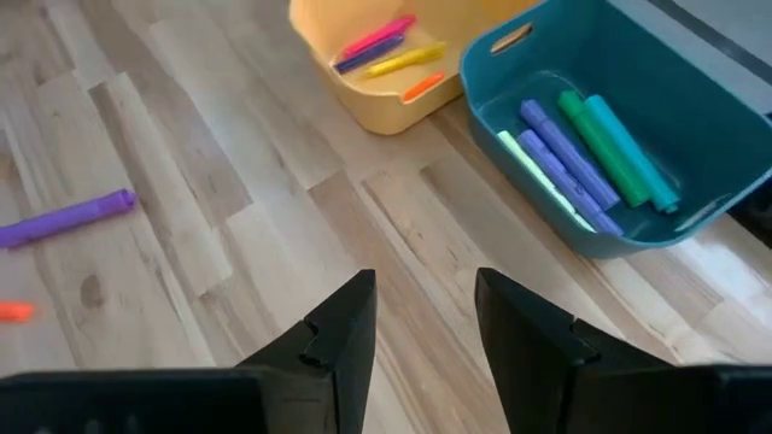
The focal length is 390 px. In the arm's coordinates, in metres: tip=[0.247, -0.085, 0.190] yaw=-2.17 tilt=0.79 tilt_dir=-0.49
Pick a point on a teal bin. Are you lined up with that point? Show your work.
Teal bin: at (542, 66)
Spot straight below the gripper: (435, 352)
Offset right in the picture ≈ 0.113 m
Offset up in the picture ≈ 0.258 m
Picture right, in the arm's axes = (cos(yaw), sin(yaw)) = (cos(-2.17), sin(-2.17)) = (-0.564, -0.826)
Picture up, in the arm's axes = (-sin(yaw), cos(yaw)) = (0.826, -0.564)
Move = offset right × picture right + offset up × picture up = 0.113 × (-0.564, -0.826) + 0.258 × (0.826, -0.564) = (0.149, -0.239) m
Target = tip + move = (0.247, -0.085) + (0.149, -0.239) = (0.396, -0.324) m
Distance to move = √(0.149² + (-0.239)²) = 0.282 m
Lined up (within 0.02 m)? 0.282 ≥ 0.02, so no
